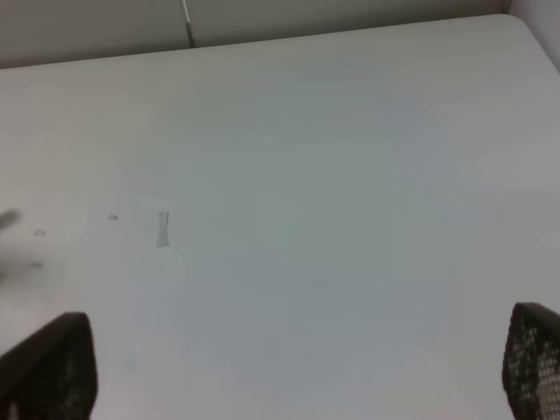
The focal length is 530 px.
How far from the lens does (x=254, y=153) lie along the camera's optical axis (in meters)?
0.492

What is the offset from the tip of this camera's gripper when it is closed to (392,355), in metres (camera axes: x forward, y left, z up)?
(0.230, -0.071, -0.063)

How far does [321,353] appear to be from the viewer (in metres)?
0.356

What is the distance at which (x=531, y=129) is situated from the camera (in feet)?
1.564

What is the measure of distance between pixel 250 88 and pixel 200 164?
117 millimetres

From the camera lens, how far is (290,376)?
1.140 ft

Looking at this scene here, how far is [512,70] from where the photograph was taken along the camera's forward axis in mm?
535

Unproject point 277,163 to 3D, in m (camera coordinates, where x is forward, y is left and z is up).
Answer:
(0.481, 0.001, 0.046)

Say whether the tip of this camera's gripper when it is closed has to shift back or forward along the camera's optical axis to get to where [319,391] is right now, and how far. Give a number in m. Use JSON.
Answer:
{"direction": "forward", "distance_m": 0.219}

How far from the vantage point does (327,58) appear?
22.86 inches

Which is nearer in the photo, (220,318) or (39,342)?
(39,342)

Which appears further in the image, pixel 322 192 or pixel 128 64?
pixel 128 64

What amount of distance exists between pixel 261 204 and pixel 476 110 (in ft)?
0.740

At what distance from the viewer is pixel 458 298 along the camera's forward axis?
1.223 ft

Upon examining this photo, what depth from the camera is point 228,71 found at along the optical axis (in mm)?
583

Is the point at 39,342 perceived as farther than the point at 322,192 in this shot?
No

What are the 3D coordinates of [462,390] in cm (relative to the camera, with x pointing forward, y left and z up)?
(33.1, -11.5, -11.0)

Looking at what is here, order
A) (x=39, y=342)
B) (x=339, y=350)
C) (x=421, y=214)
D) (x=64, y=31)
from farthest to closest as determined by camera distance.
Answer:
(x=64, y=31)
(x=421, y=214)
(x=339, y=350)
(x=39, y=342)

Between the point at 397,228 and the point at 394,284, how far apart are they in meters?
0.053

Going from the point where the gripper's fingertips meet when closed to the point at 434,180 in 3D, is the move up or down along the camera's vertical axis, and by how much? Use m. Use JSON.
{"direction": "up", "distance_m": 0.058}

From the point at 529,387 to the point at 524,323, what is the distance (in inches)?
0.51

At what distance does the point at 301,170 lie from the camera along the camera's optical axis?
47.2cm

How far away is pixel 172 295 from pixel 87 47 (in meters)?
0.366

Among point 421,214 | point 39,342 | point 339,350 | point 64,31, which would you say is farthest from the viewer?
point 64,31

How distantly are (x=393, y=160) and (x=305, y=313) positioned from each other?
17.0 centimetres

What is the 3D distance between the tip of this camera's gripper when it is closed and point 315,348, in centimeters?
24.8

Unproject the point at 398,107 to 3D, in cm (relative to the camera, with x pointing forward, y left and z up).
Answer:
(51.5, -11.7, 10.3)
